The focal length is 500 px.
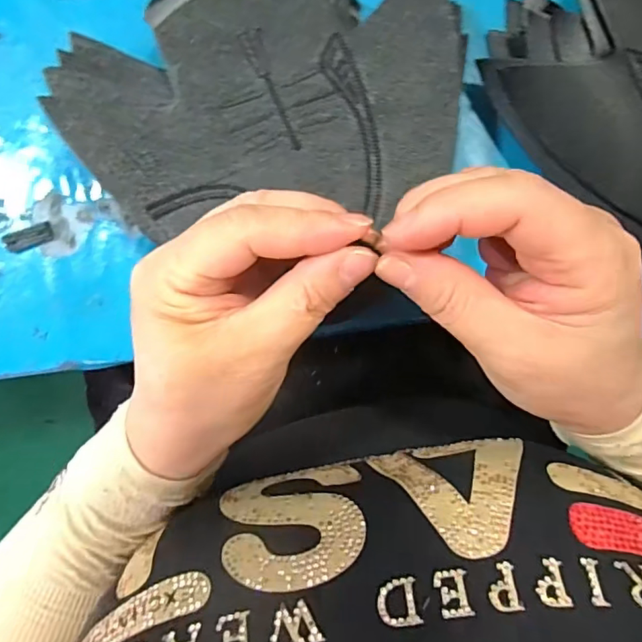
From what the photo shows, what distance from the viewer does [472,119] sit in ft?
0.95

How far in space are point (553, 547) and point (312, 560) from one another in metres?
0.09

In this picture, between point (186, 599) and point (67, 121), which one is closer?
point (186, 599)

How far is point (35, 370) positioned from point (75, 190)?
106 millimetres

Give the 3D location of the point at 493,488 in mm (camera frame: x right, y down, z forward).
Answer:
(67, 63, 202)

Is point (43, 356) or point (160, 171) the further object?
point (43, 356)

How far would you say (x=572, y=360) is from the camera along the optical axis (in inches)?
6.62

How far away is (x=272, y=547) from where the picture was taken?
20.2 cm

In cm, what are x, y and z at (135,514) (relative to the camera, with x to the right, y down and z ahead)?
(-7.6, 7.8, 22.0)

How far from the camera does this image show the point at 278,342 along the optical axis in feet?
0.59

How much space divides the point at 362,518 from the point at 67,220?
0.749 feet

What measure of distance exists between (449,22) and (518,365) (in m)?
0.18

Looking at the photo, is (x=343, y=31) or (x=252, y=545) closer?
(x=252, y=545)

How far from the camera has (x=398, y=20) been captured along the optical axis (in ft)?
0.79

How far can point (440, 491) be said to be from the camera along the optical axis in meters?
0.21

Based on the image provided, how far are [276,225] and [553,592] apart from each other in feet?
0.50

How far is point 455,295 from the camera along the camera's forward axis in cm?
17.2

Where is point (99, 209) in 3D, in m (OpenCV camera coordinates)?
(-0.129, -0.067, 0.290)

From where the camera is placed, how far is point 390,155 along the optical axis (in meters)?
0.25

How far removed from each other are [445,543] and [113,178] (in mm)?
214

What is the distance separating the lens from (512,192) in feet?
0.48

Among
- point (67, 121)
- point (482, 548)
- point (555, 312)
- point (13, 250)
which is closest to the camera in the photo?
point (555, 312)

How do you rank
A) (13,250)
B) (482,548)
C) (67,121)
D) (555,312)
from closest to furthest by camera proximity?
(555,312), (482,548), (67,121), (13,250)
